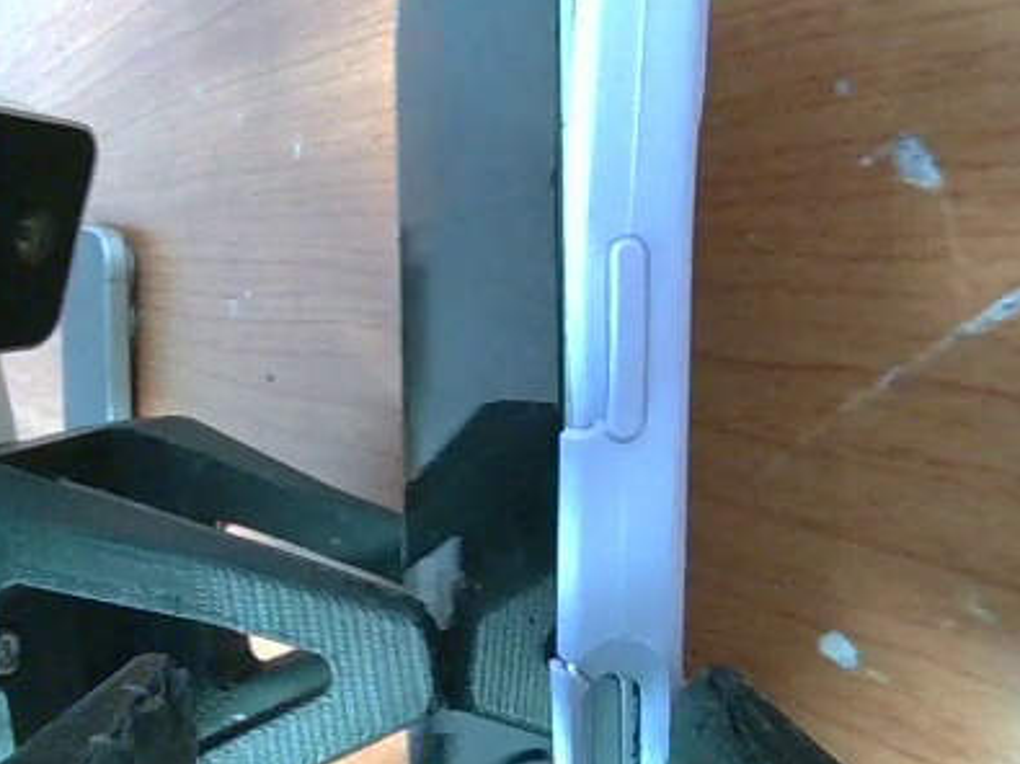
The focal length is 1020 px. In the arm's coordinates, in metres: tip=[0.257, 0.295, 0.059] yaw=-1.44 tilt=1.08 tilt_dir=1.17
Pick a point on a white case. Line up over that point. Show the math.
White case: pixel (633, 78)
Spot straight below the gripper: (792, 618)
Gap right in the picture ~ 0.015 m (measured parallel to the ground, though from here the point appears left of the landing spot)
Gap up in the picture ~ 0.057 m
Picture right, in the arm's axes = (cos(yaw), sin(yaw)) = (cos(-1.44), sin(-1.44)) = (0.130, -0.991)
Picture up, in the arm's axes = (-sin(yaw), cos(yaw)) = (0.991, 0.130)
Move = gap right * picture right + gap up * picture up = 0.015 * (0.130, -0.991) + 0.057 * (0.991, 0.130) = (0.058, -0.007) m
Target = tip + move = (0.257, 0.295) + (0.058, -0.007) = (0.315, 0.288) m
Distance to move = sqrt(0.058**2 + (-0.007)**2) = 0.058 m
Lined up before moving (within 0.02 m)? 0.058 >= 0.02, so no
